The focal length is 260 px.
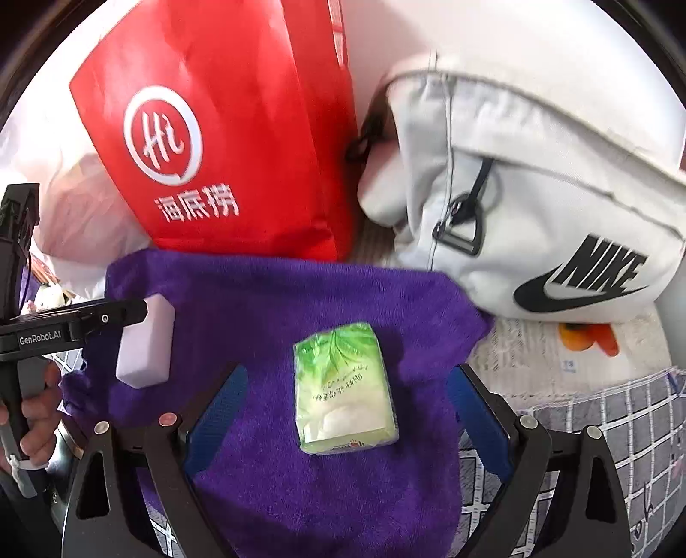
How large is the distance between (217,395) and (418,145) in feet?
0.535

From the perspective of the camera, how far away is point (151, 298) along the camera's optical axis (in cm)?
20.0

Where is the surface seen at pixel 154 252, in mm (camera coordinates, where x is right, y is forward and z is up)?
(-221, 239, 46)

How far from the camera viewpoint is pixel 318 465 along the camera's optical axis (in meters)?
0.137

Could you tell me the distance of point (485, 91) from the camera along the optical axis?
0.096 metres

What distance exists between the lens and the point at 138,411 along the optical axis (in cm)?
16.2

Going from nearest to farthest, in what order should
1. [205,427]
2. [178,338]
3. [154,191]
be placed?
[205,427] < [154,191] < [178,338]

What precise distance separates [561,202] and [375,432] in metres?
0.167

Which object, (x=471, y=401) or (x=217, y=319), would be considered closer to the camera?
(x=471, y=401)

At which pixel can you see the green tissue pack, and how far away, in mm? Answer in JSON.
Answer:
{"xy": [343, 393], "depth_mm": 140}

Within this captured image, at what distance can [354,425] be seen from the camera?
0.128 m

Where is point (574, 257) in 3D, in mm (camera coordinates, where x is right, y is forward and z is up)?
(145, 122, 22)

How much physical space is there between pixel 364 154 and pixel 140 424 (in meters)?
0.305

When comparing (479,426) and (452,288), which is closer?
(479,426)

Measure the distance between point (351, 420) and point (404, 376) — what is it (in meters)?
0.043

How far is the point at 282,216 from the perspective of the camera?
0.584 ft

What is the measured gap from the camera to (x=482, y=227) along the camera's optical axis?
0.144 meters

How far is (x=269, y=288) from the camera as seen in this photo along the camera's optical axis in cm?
21.2
